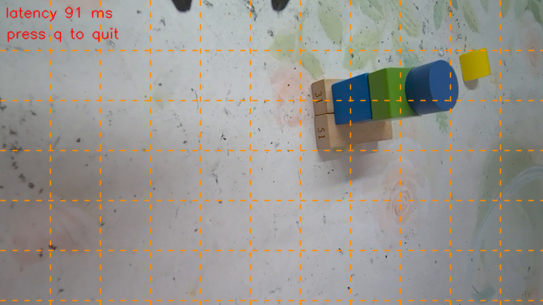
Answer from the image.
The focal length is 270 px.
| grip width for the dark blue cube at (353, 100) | 0.027 meters |
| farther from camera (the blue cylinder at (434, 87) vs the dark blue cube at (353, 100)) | the dark blue cube |
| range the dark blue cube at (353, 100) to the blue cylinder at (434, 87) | 0.047 meters |
